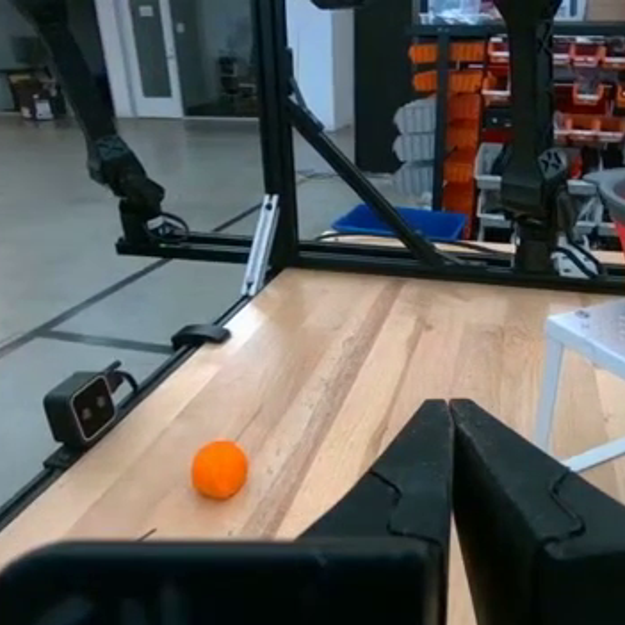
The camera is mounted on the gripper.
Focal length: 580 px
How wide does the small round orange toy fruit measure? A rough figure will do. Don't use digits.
Four centimetres
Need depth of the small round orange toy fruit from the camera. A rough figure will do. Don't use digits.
Forty-two centimetres
